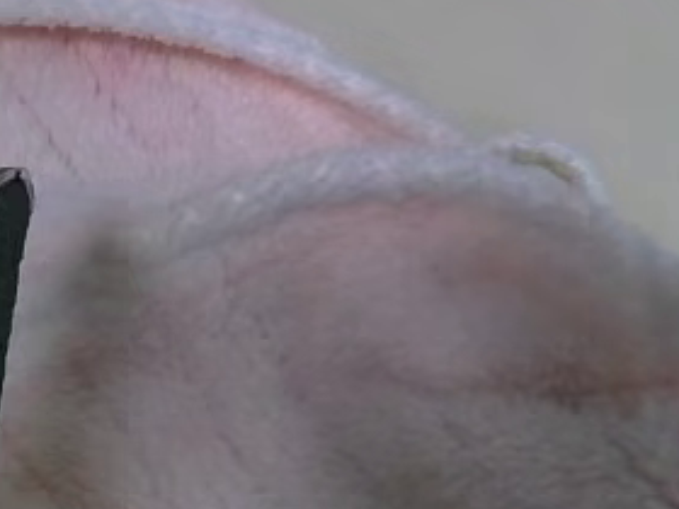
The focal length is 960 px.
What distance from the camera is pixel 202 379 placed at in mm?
111

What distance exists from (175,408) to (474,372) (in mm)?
35

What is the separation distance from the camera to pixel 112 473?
0.112 metres

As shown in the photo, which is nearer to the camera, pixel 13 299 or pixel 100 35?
pixel 13 299

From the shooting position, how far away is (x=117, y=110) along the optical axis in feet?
0.477

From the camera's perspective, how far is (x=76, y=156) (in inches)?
5.49

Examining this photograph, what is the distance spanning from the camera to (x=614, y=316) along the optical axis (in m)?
0.116

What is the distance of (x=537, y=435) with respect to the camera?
0.362ft

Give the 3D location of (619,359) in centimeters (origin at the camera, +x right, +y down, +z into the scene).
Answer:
(3.2, 1.2, 11.4)

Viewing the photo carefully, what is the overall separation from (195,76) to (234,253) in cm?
4.7

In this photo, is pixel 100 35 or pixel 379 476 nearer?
pixel 379 476

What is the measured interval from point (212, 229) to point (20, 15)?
5.6 cm

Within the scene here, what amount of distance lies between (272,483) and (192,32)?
0.078 meters

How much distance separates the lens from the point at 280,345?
114mm

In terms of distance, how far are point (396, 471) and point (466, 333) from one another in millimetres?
19

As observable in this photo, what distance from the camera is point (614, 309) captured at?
0.381ft

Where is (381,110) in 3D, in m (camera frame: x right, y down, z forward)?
(0.007, -0.024, 0.157)

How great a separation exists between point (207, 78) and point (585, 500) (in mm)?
85

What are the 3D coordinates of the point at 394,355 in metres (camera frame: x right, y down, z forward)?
(0.006, 0.011, 0.115)

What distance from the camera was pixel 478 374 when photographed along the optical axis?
11.4cm
